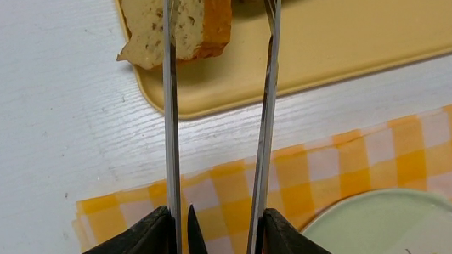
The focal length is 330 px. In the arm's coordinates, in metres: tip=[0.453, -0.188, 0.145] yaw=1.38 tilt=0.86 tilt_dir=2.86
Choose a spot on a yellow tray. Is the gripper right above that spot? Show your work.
Yellow tray: pixel (346, 47)
Spot straight below the gripper: (209, 193)
Offset right in the image ≈ 0.114 m
Offset up in the image ≈ 0.119 m
Image right, in the arm's axes = (cos(yaw), sin(yaw)) = (cos(1.38), sin(1.38)) = (0.190, 0.982)
Image up, in the arm's axes = (-sin(yaw), cos(yaw)) = (-0.982, 0.190)
Move = offset right * image right + offset up * image up = 0.114 * (0.190, 0.982) + 0.119 * (-0.982, 0.190) = (-0.095, 0.135) m
Target = tip + move = (0.453, -0.188) + (-0.095, 0.135) = (0.358, -0.053) m
Length of the move = sqrt((-0.095)^2 + 0.135^2) = 0.165 m
Lined up (within 0.02 m)? 0.165 >= 0.02, so no
